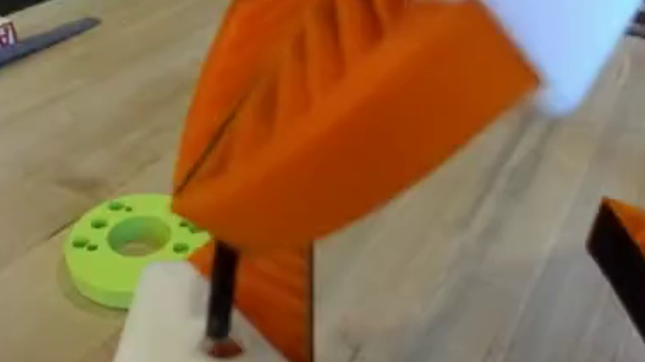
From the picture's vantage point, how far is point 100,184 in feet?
1.491

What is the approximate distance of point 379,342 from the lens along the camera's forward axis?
358mm

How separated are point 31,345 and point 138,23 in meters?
0.435

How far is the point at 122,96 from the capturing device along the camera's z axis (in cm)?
55.5

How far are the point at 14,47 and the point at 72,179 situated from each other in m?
0.223

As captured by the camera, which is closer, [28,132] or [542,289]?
[542,289]

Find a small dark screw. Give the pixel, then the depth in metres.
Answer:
[220, 319], 0.094 metres

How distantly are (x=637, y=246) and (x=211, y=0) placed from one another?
2.288 ft

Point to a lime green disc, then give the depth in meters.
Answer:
(127, 241), 0.402 meters

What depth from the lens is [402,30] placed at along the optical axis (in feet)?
0.331

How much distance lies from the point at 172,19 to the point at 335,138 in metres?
0.638

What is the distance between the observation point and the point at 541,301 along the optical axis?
1.292 ft

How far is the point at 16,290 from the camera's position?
0.368 meters

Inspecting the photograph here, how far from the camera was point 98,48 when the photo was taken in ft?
2.054

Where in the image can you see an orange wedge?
[275, 297]

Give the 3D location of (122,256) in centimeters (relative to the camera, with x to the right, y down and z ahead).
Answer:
(-11.9, 4.5, 36.8)

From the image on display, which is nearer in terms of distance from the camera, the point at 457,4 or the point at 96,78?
the point at 457,4

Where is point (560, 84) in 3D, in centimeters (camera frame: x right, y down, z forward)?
(3.9, -1.6, 10.5)

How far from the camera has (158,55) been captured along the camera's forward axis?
62.4 centimetres

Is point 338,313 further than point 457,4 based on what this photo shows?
Yes
